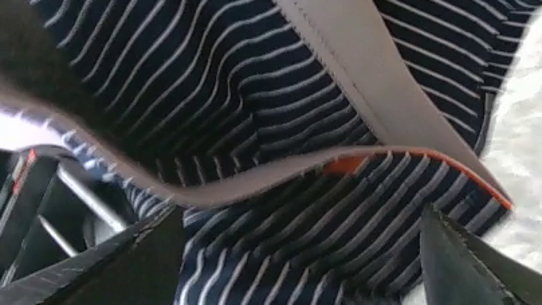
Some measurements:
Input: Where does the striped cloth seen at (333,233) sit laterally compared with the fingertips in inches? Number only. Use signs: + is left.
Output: -0.4
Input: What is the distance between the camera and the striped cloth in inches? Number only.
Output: 6.1
